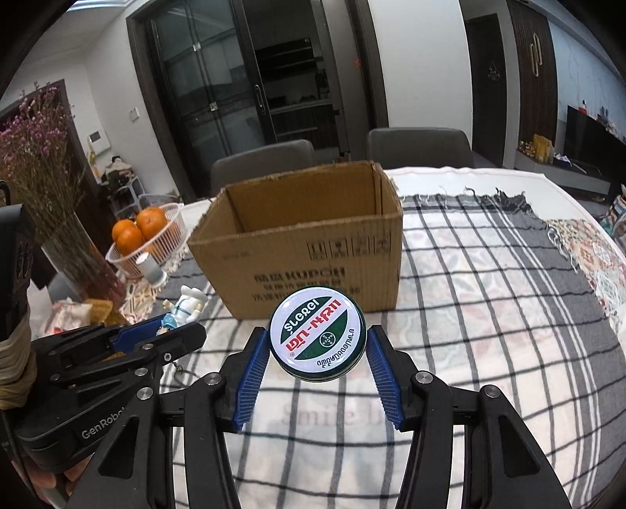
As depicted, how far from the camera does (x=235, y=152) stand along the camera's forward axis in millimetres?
1499

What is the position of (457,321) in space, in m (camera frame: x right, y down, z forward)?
(0.183, 0.067, 0.272)

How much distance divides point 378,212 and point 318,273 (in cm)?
15.0

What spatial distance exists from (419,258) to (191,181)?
188.7 centimetres

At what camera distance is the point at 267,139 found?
141.3cm

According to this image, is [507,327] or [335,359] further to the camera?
[507,327]

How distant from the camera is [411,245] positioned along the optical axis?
0.393 m

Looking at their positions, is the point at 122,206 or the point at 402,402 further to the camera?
the point at 122,206

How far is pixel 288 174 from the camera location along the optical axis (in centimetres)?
32.6

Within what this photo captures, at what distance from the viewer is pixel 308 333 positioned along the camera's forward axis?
0.355 feet

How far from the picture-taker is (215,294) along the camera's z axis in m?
0.393

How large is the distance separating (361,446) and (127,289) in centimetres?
60.0

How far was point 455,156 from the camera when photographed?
63.2 cm

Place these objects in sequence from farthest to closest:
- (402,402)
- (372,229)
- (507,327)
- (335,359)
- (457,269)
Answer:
(457,269), (507,327), (372,229), (335,359), (402,402)

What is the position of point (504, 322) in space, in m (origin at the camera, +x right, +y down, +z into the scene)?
(0.254, 0.072, 0.248)

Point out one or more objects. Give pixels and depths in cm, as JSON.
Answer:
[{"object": "figurine", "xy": [183, 309], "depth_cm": 14.4}, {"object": "round green tin", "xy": [318, 333], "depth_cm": 10.8}]

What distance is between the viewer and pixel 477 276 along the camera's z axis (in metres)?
0.315

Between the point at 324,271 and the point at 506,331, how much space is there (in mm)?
256
